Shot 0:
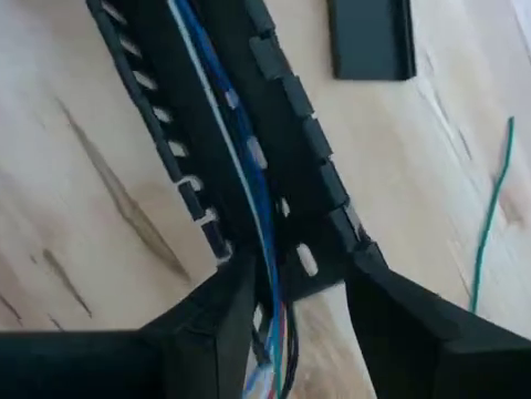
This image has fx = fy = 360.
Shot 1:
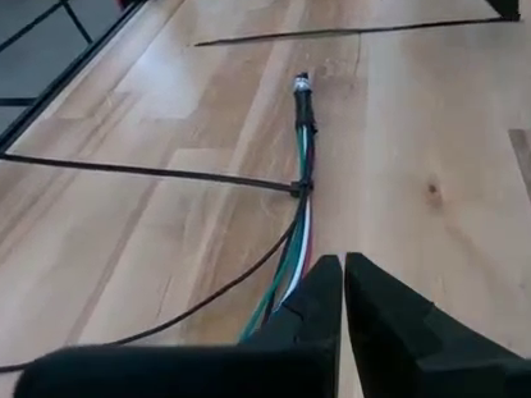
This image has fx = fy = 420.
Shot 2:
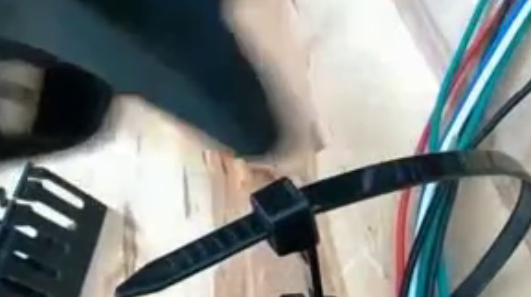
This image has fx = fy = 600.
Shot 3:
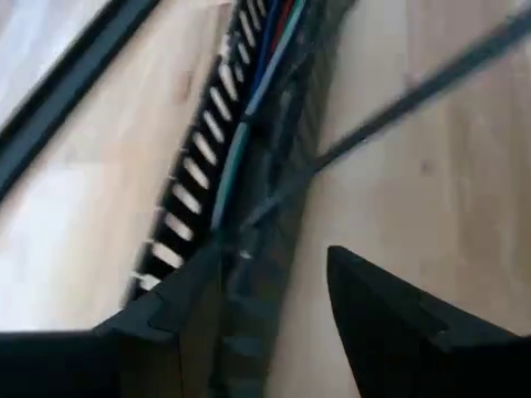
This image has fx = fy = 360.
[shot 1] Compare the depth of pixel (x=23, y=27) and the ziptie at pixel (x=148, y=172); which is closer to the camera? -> The ziptie at pixel (x=148, y=172) is closer.
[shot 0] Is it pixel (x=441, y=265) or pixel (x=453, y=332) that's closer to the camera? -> The closer one is pixel (x=453, y=332).
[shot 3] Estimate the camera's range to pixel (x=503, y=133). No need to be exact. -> Close to 7 inches.
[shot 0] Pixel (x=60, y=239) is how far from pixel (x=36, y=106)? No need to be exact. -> Somewhere around 2 inches.
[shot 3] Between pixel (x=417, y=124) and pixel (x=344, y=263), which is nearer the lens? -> Pixel (x=344, y=263), it seems.
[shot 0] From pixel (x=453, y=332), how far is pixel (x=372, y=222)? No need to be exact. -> I'd say 6 inches.
